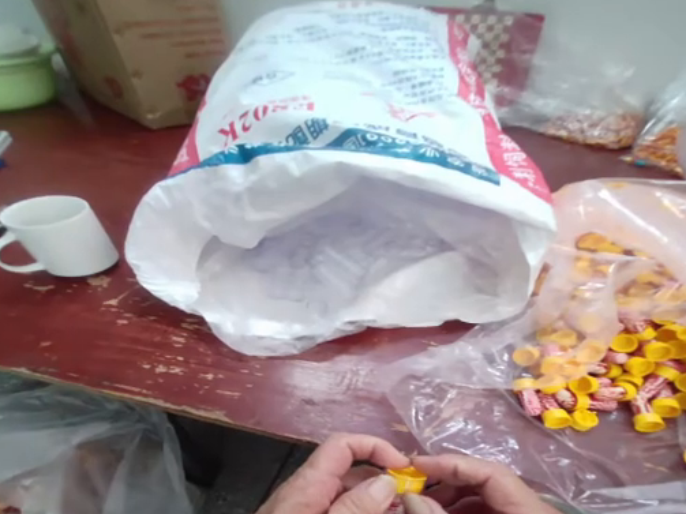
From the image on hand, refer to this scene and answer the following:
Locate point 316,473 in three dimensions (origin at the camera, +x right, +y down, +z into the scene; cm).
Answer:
(-1.4, 13.7, 18.1)

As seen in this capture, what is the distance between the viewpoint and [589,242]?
1.719 ft

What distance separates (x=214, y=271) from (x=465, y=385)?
0.344 metres

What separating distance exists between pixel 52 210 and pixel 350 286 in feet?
1.165

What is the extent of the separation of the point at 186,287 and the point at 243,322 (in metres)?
0.088

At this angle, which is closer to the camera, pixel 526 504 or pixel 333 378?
pixel 526 504

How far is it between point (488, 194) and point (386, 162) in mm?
112

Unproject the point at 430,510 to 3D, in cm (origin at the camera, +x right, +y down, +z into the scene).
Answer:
(4.3, 16.4, 17.6)

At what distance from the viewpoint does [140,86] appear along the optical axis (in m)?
1.014

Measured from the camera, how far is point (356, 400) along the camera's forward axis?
37.6cm

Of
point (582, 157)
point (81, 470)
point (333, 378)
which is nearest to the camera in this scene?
point (333, 378)

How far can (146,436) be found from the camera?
0.534 metres

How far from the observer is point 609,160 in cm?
104.2

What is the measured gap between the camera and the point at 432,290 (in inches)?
20.44

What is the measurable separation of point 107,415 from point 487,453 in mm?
465

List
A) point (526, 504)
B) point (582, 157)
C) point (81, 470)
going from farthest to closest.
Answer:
point (582, 157) → point (81, 470) → point (526, 504)

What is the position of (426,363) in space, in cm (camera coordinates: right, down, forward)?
(8.7, 14.3, 42.0)

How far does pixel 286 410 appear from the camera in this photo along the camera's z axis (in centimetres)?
36.6

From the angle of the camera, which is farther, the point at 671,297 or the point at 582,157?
the point at 582,157

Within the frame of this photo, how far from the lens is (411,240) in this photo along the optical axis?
0.642 m

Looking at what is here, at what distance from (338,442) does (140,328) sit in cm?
35.5

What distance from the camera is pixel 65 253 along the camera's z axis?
55.1 cm

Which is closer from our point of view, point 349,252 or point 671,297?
point 671,297
